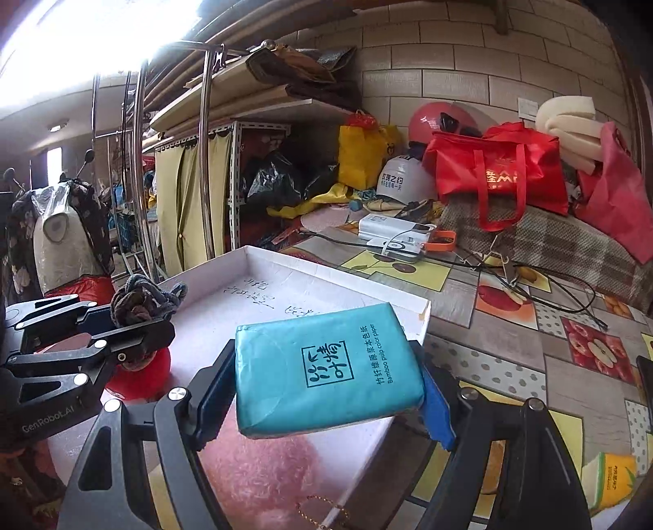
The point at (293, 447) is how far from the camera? Around 13.7 cm.
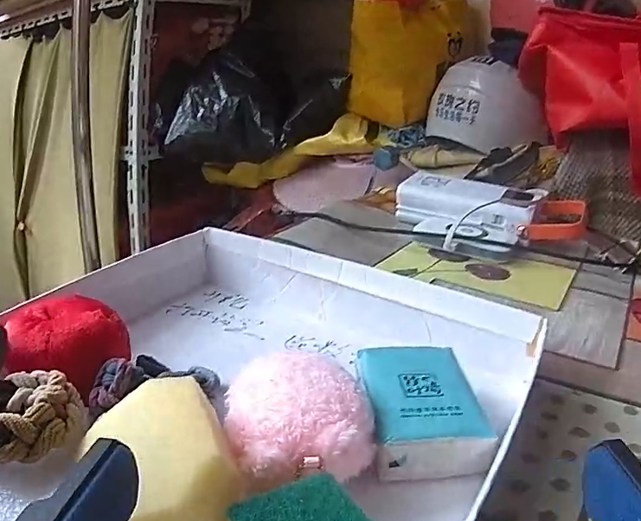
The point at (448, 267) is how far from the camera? Around 45.4 cm.
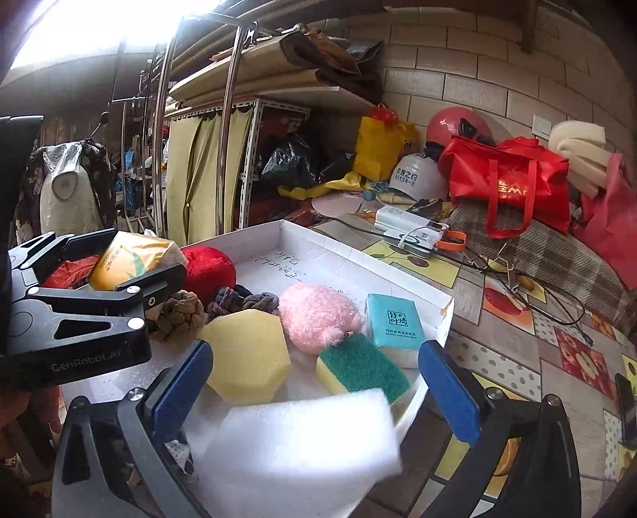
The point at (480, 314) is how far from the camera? Around 27.4 cm.
